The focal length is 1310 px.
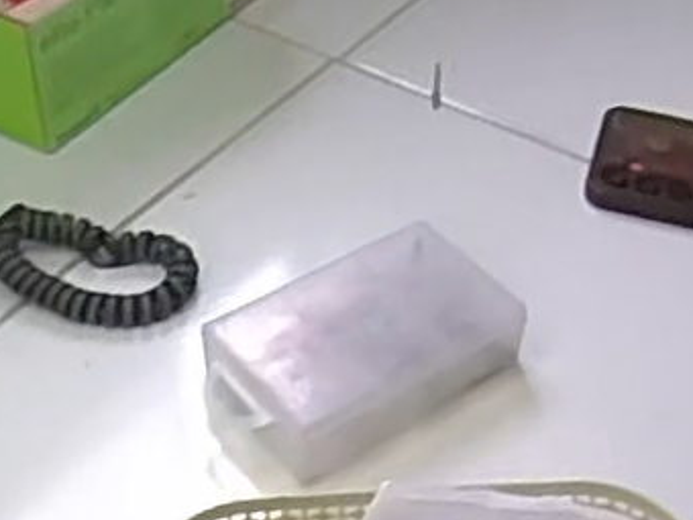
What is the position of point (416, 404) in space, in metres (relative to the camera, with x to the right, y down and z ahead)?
(0.028, 0.057, 0.517)

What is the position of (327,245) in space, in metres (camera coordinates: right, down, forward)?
(-0.009, -0.007, 0.616)

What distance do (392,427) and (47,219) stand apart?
0.193 meters

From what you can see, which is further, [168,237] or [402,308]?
[168,237]

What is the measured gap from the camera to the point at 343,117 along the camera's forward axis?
0.685 metres

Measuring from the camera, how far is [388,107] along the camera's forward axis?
0.693 meters

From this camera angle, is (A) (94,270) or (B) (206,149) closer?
(A) (94,270)

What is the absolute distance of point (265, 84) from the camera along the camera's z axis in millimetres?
702

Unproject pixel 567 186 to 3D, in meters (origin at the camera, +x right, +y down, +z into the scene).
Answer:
(0.110, -0.036, 0.646)

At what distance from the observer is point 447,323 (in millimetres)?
529

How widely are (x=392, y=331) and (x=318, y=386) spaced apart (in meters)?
0.042

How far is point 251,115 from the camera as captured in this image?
0.681 metres

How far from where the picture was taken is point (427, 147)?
0.670 metres

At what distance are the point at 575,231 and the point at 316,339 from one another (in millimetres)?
167

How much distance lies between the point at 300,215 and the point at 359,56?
134mm

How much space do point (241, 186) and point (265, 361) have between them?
0.153m

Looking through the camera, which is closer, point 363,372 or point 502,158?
point 363,372

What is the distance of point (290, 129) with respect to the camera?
0.676 m

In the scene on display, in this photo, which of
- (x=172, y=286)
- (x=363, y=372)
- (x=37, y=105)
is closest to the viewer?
(x=363, y=372)

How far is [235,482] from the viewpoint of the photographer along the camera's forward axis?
1.719 ft

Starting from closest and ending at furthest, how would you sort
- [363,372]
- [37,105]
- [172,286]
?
[363,372]
[172,286]
[37,105]

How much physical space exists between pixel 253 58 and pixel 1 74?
0.483 feet

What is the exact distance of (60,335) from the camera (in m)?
0.562
